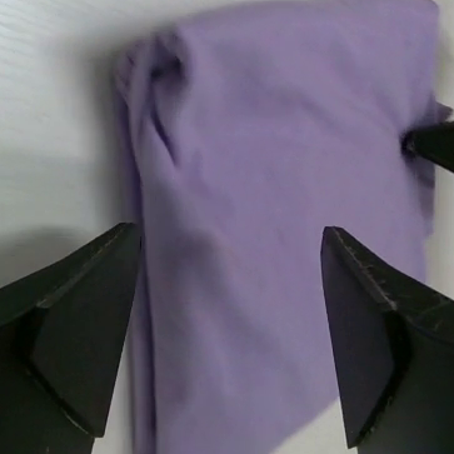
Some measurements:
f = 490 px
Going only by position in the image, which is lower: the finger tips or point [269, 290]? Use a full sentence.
In the image, point [269, 290] appears lower than the finger tips.

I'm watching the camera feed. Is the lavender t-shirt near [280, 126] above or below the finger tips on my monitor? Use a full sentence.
The lavender t-shirt near [280, 126] appears above the finger tips in the photo.

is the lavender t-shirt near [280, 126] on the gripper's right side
Yes.

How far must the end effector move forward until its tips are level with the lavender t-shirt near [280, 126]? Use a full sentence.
The forward distance from the fingertips along the approach axis to the lavender t-shirt near [280, 126] is 9.0 cm.

